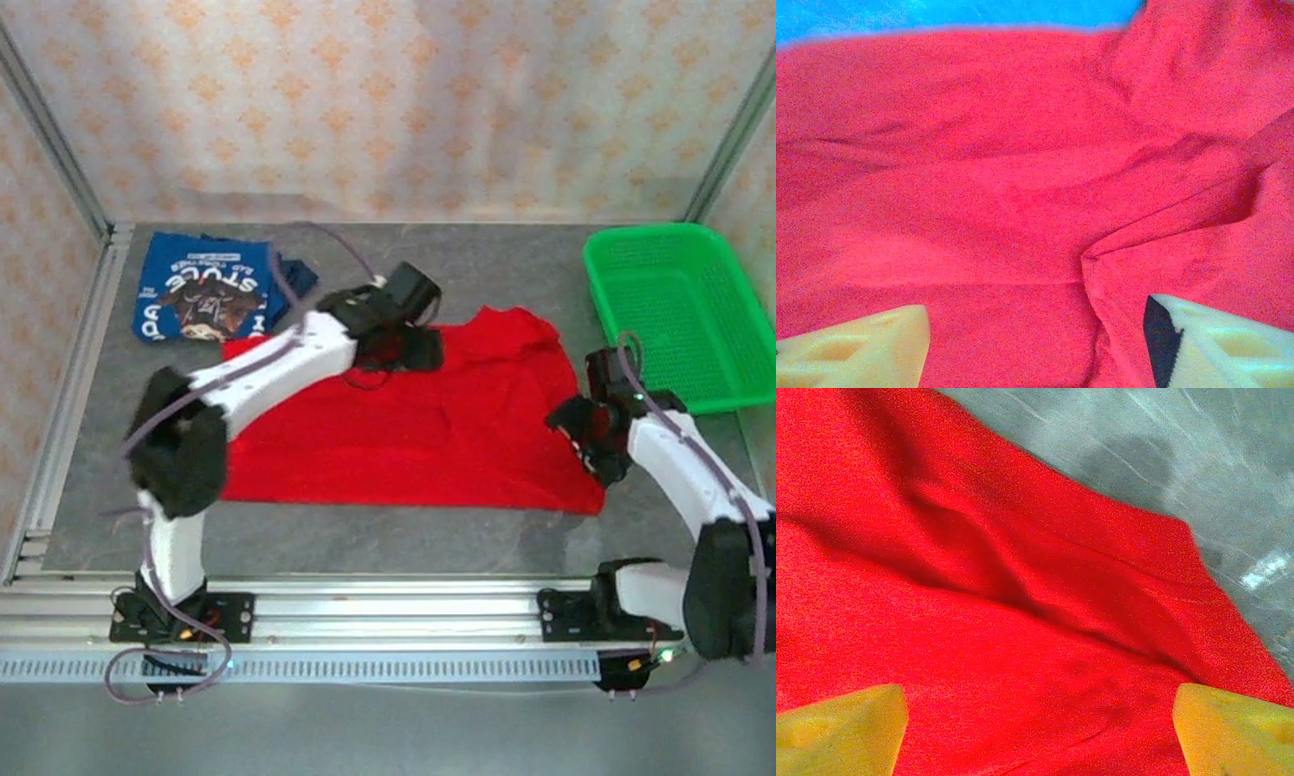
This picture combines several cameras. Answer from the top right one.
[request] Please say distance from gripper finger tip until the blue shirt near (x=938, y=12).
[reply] 19.1 cm
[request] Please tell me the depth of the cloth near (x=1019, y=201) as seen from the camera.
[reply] 20.8 cm
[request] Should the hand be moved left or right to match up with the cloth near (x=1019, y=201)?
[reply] Left
